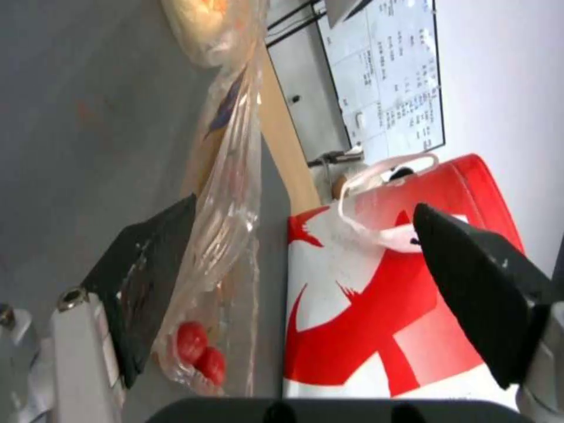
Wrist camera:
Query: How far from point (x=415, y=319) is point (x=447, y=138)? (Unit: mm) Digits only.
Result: 3160
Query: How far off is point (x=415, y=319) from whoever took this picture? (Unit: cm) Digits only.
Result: 29.6
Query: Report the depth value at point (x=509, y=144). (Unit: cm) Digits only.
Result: 289.0
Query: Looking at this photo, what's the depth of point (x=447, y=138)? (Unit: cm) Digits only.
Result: 294.6
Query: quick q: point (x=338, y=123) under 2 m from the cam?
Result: no
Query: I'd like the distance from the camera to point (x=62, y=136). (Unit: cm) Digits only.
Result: 16.0
